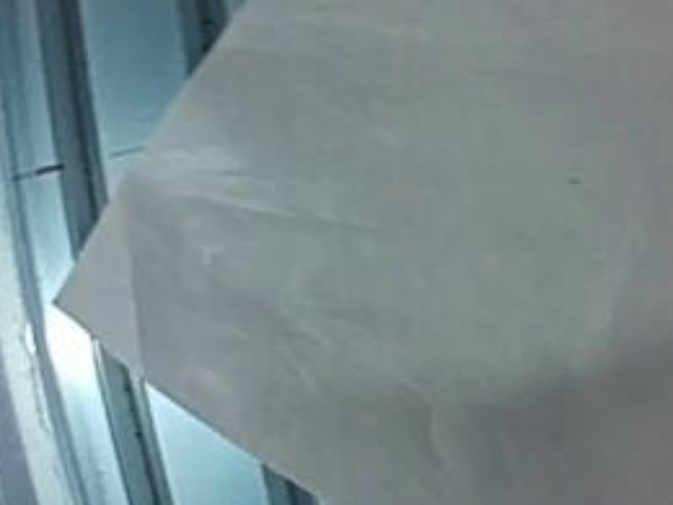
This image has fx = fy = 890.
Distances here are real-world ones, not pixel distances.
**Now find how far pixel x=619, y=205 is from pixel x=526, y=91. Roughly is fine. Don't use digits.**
three centimetres

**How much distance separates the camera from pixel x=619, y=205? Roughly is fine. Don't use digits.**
seventeen centimetres

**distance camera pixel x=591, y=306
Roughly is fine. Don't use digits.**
seventeen centimetres

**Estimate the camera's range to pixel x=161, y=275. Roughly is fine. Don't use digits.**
seventeen centimetres

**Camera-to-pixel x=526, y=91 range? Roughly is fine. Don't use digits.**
seventeen centimetres

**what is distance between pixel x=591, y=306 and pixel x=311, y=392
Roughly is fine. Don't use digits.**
six centimetres

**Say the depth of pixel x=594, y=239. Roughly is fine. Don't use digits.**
seventeen centimetres

